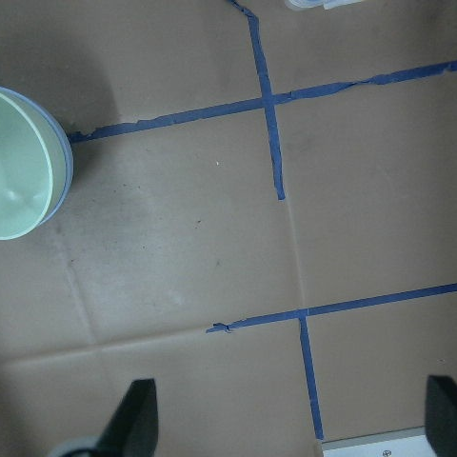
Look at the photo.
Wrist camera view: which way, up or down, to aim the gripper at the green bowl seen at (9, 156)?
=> Move up in the image.
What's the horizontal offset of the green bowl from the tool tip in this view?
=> Roughly 10.2 inches left.
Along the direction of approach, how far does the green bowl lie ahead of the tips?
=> 11.4 inches or so.
